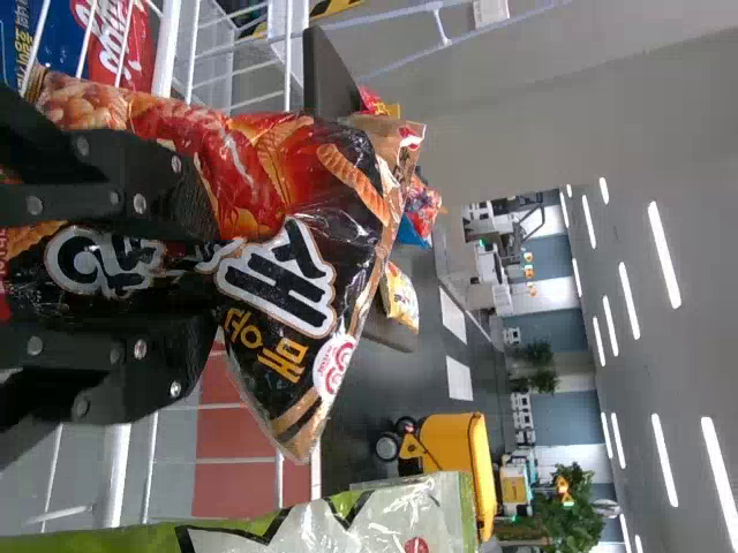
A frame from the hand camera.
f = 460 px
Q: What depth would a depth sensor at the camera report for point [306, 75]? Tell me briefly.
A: Looking through the camera, point [306, 75] is about 1.09 m away.
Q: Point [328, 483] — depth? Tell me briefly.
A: The image puts point [328, 483] at a depth of 2.45 m.
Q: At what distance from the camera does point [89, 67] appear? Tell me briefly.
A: Point [89, 67] appears at a camera distance of 0.29 m.
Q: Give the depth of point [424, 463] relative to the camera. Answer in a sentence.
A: The estimated depth of point [424, 463] from the camera is 2.94 m.
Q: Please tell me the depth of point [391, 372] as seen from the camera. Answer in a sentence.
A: Relative to the camera, point [391, 372] sits at a depth of 3.76 m.
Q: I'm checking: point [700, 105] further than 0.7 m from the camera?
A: Yes.
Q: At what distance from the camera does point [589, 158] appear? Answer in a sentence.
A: From the viewpoint of this photo, point [589, 158] is 1.87 m away.
